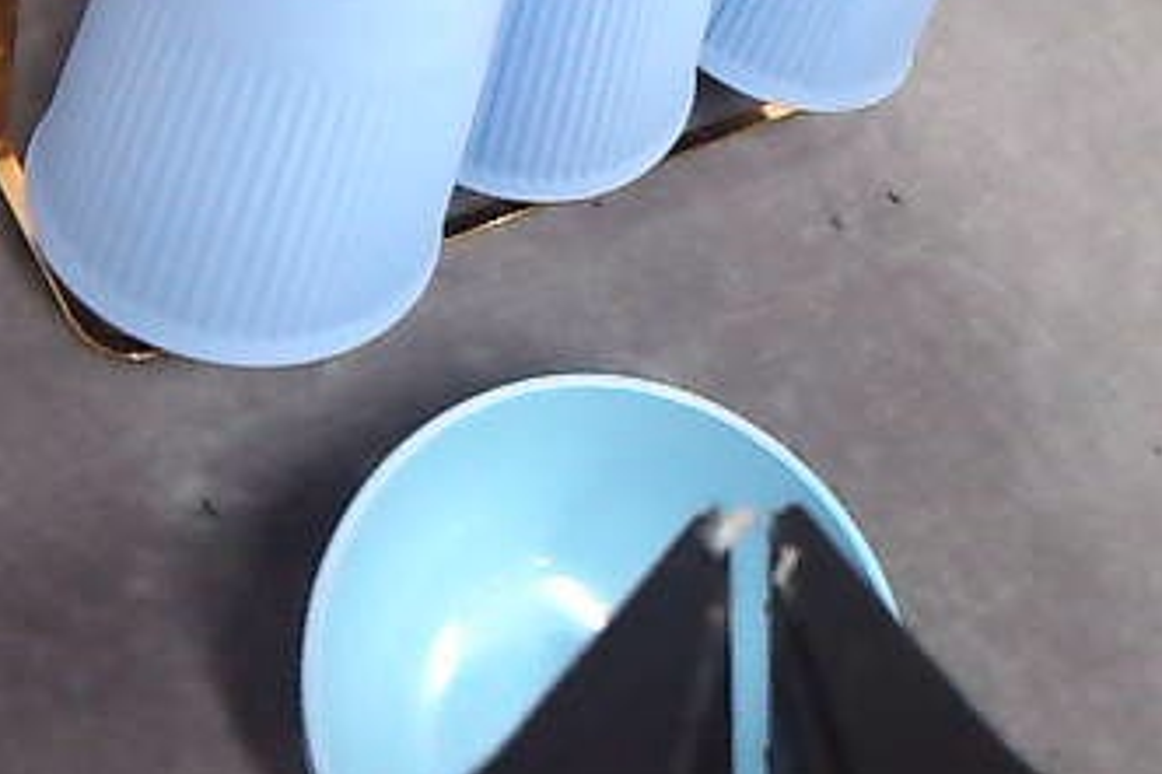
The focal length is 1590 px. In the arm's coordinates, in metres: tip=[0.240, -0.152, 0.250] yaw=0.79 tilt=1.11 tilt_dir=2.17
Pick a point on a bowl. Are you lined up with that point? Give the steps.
Bowl: pixel (481, 618)
Where the gripper would land if lowered straight down: below the image
Error right in the image ≈ 0.016 m
Error up in the image ≈ 0.093 m
Image right, in the arm's axes = (cos(yaw), sin(yaw)) = (cos(0.79), sin(0.79)) = (0.704, 0.710)
Image up, in the arm's axes = (-sin(yaw), cos(yaw)) = (-0.710, 0.704)
Move = error right * image right + error up * image up = 0.016 * (0.704, 0.710) + 0.093 * (-0.710, 0.704) = (-0.055, 0.077) m
Goal = tip + move = (0.240, -0.152) + (-0.055, 0.077) = (0.185, -0.075) m
Length of the move = sqrt((-0.055)^2 + 0.077^2) = 0.095 m
Lined up (within 0.02 m)? 0.095 >= 0.02, so no
